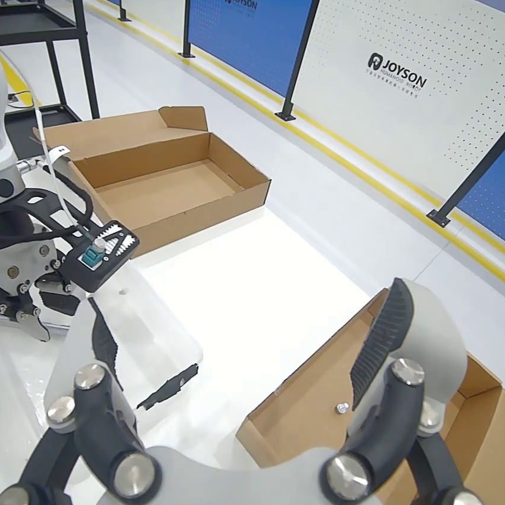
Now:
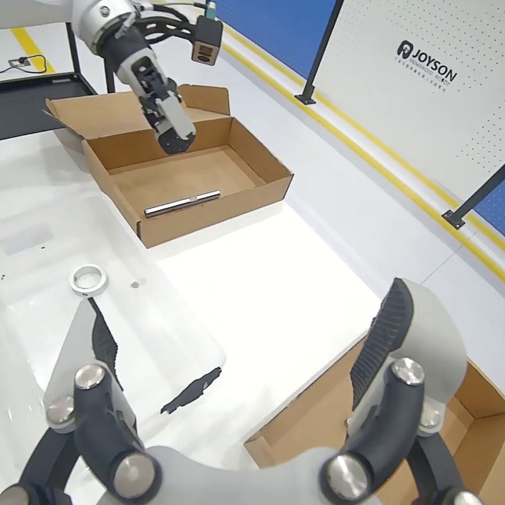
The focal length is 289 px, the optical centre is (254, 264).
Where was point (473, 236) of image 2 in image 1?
[460, 233]
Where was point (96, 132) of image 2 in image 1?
[81, 154]
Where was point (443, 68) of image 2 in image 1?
[413, 75]
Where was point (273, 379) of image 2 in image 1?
[261, 373]
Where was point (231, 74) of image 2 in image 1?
[213, 97]
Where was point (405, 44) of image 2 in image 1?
[375, 56]
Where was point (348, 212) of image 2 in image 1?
[335, 218]
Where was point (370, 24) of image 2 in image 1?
[340, 41]
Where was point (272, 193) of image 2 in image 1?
[252, 199]
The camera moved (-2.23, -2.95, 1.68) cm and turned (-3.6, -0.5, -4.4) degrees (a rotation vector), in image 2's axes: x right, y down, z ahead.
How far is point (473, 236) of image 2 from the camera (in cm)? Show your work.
In image 1: (460, 233)
Lens distortion: too large to triangulate
Depth by eye ≈ 153.7 cm
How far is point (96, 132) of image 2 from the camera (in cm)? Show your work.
In image 1: (81, 154)
Lens distortion: too large to triangulate
Depth by eye ≈ 51.4 cm
